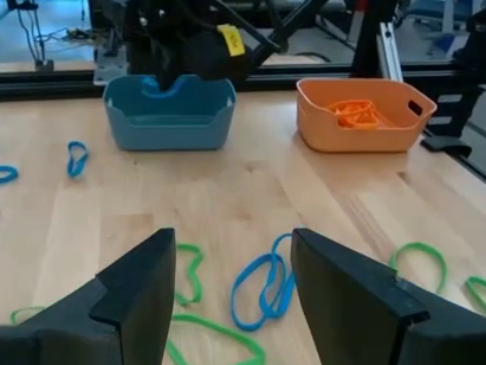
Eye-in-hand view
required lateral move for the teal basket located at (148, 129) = left
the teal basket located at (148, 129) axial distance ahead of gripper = 33.4 cm
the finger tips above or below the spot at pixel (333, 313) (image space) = above
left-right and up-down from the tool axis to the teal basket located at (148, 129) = 7.1 cm to the left and 3.4 cm down
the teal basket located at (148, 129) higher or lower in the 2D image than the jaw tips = higher
